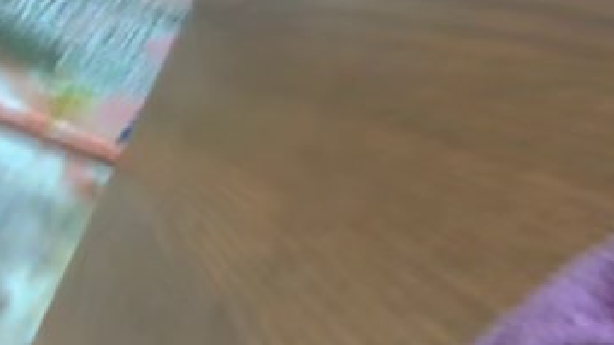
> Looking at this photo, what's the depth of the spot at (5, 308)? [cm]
88.3 cm.
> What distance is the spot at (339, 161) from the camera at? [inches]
12.2 in.
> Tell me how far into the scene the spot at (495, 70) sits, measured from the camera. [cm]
23.9 cm.
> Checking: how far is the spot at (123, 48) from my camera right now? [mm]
858 mm.
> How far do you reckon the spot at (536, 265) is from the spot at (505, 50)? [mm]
101 mm.
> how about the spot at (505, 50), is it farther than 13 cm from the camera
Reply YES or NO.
YES.
